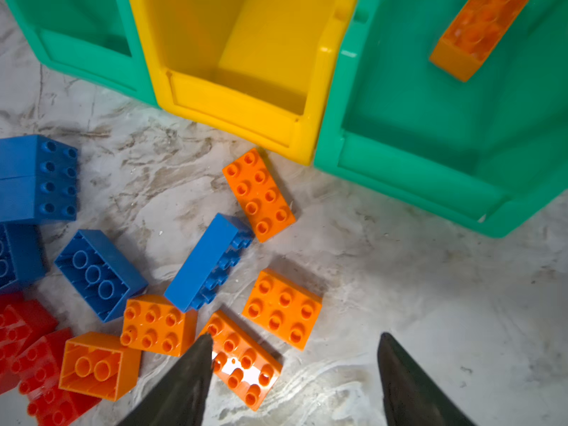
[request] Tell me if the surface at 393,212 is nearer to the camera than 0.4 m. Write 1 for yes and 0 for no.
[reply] 1
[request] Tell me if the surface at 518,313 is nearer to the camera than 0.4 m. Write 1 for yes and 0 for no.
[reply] 1
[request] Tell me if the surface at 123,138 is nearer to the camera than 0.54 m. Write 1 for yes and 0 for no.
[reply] 1
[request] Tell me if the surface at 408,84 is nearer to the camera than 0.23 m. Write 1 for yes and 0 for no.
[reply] 1
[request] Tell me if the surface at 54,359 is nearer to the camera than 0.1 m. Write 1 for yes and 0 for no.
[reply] 0
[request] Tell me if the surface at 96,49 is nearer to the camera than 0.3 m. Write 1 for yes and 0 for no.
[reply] 1
